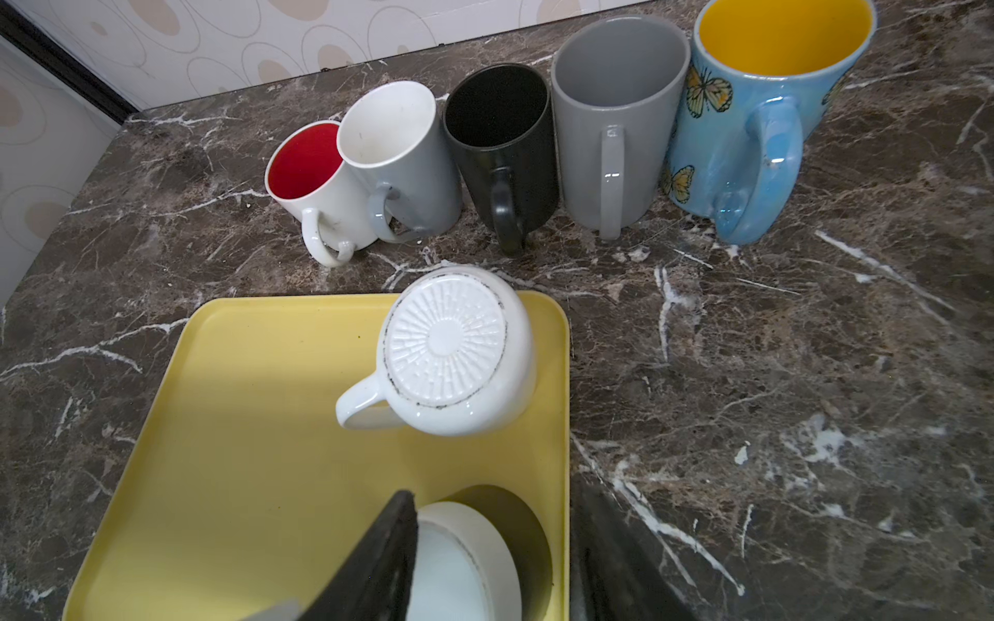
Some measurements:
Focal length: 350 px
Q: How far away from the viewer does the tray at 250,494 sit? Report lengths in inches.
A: 11.0 inches
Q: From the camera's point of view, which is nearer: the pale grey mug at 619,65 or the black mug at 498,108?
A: the pale grey mug
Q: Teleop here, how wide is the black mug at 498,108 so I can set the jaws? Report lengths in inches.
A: 2.8 inches
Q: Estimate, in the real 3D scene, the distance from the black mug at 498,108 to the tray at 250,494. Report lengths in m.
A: 0.355 metres
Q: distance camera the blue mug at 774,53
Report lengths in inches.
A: 8.9 inches
